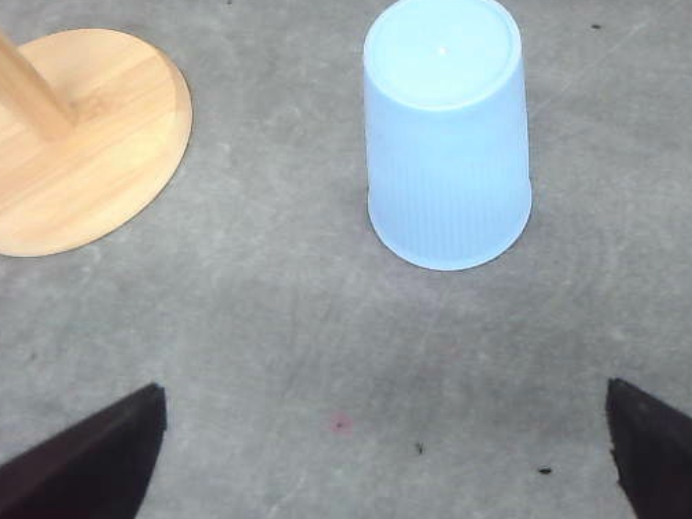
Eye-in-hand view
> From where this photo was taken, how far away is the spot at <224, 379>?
0.298 meters or so.
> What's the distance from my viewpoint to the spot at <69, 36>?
That's 0.392 meters.
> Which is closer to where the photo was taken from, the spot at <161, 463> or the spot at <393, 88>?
That would be the spot at <393, 88>.
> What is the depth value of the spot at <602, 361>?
Roughly 0.271 meters from the viewpoint.
